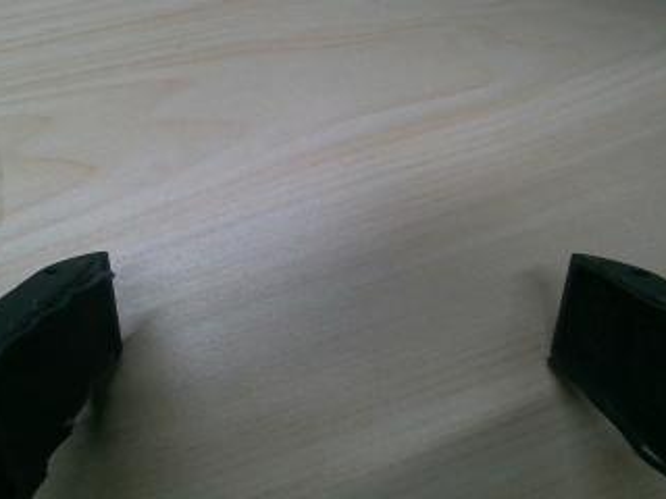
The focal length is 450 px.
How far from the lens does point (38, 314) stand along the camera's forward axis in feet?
0.205

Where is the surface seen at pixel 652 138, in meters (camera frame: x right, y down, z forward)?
(0.091, -0.032, 0.136)

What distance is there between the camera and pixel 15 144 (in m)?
0.121

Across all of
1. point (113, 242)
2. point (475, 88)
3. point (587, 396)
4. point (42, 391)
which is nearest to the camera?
point (42, 391)

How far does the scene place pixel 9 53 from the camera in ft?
0.448

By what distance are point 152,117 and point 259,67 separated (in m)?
0.037

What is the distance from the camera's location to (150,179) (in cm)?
11.9

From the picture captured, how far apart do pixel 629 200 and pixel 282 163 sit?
0.094 meters

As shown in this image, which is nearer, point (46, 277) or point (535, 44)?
point (46, 277)

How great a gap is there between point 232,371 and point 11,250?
0.065 metres

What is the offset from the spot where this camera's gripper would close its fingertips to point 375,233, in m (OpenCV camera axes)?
(0.010, -0.010, 0.004)

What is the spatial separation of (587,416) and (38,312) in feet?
0.347

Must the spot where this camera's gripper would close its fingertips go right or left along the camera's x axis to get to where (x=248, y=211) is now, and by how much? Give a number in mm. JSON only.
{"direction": "left", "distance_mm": 23}

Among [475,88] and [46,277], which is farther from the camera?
[475,88]

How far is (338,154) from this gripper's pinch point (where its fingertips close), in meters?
0.035

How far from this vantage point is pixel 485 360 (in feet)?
0.345

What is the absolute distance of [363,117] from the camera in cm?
13.3

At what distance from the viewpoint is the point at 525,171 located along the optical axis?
129mm

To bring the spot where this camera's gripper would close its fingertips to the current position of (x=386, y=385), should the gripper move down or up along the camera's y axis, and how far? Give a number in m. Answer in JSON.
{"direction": "down", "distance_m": 0.024}

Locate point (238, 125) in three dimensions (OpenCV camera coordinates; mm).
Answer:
(-28, -36, 129)

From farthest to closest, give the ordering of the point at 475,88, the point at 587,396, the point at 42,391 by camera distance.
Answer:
the point at 475,88
the point at 587,396
the point at 42,391

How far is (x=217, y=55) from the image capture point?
0.467ft

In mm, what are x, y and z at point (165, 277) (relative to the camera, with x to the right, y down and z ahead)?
(-41, 7, 107)

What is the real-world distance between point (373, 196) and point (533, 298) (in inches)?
1.83

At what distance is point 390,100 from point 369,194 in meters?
0.035

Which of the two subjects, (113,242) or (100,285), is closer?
(100,285)

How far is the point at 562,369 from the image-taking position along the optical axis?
9.7cm
